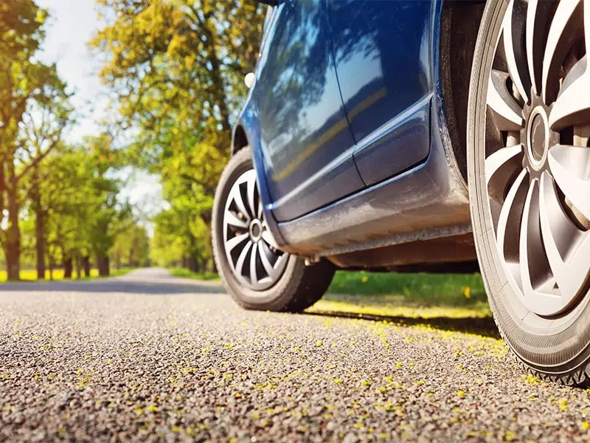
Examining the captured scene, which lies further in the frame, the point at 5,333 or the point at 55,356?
the point at 5,333

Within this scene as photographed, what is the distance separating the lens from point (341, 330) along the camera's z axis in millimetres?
3202

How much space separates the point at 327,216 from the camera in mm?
3233

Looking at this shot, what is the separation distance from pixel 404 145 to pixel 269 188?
1.71 m

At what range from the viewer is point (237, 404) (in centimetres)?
152

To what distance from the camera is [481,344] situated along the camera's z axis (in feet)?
8.86

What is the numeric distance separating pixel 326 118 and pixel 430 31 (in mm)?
869

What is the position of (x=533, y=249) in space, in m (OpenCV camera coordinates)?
(0.71, 0.08, 1.80)

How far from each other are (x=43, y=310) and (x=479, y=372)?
3570 millimetres

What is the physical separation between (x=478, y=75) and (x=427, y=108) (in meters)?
0.24

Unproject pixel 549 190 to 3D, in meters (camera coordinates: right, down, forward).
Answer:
(0.72, -0.09, 1.70)

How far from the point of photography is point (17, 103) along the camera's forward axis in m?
22.1

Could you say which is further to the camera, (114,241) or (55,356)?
(114,241)

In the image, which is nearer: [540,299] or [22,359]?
[540,299]

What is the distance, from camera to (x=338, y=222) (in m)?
3.14

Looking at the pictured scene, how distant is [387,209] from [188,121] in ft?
41.3

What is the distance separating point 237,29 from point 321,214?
1058 centimetres

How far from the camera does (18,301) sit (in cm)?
564

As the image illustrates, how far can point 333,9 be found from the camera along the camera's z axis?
2.79 meters

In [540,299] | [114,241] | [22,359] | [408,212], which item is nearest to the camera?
[540,299]

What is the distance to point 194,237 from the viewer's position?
1293 inches

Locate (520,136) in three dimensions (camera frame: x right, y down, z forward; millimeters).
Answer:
(700, -263, 1883)

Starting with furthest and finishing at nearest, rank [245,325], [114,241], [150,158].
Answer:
[114,241] → [150,158] → [245,325]
